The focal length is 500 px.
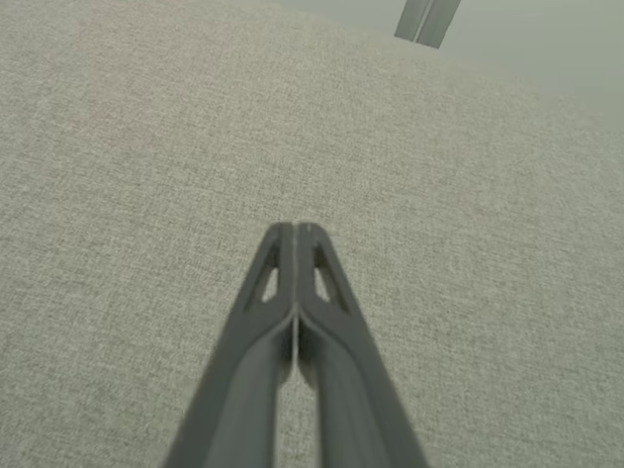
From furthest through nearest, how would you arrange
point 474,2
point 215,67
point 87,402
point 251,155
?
point 474,2
point 215,67
point 251,155
point 87,402

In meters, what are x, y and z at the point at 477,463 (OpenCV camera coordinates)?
(0.058, 0.079, 0.176)

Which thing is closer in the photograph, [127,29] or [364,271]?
[364,271]

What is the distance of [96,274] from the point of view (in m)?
0.18

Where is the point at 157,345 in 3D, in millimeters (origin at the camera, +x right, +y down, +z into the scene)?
(-54, 39, 172)

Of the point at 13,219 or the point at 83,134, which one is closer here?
the point at 13,219

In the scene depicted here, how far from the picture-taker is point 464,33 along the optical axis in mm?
747

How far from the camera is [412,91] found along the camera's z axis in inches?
13.50

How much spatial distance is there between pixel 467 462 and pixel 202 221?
13.6cm

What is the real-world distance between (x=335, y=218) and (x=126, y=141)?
0.355 ft

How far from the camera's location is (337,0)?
72.1cm

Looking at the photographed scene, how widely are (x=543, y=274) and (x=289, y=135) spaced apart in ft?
0.47

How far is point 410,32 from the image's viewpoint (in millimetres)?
749

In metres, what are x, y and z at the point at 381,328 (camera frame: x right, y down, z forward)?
(0.028, 0.037, 0.198)

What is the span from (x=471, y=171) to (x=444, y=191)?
0.107ft

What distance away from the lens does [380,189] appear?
0.25 metres

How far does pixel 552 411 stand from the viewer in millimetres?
194

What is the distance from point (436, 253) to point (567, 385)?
0.244 feet

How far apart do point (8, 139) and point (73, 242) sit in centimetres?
7.1

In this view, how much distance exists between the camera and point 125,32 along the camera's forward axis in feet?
1.01

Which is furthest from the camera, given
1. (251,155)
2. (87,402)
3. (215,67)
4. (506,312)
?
(215,67)

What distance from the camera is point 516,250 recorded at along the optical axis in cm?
24.7

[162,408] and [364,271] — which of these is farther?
[364,271]
